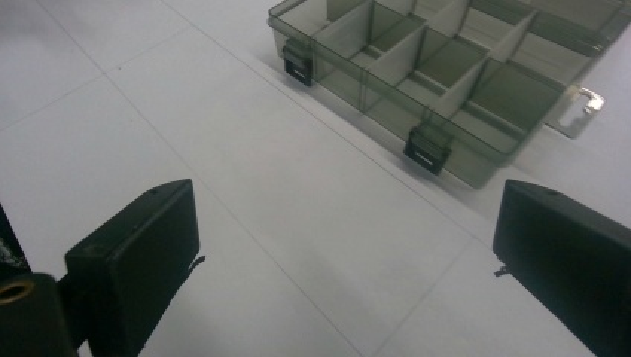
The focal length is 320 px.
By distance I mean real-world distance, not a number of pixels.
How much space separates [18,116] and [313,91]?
0.24 meters

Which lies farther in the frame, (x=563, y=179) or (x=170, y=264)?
(x=563, y=179)

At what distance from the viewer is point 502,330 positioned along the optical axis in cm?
16.5

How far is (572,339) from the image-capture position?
6.36 inches

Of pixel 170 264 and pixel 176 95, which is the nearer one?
pixel 170 264

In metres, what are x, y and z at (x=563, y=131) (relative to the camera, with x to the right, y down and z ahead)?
(0.142, -0.027, 0.183)

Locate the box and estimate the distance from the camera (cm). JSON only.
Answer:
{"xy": [448, 67], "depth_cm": 23.4}

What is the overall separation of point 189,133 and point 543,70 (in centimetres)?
28.0

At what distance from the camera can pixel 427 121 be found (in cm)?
18.9

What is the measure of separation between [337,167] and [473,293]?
0.361 feet

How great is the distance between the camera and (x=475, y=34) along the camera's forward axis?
0.27m

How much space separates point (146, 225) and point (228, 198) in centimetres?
14.5

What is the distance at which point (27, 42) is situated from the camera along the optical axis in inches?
12.20

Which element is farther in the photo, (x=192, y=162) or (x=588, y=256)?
(x=192, y=162)

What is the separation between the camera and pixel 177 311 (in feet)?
0.58

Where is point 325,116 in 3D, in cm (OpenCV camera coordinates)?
(0.8, -4.6, 24.3)

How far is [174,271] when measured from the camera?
80 millimetres

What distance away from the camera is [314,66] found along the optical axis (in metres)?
0.24
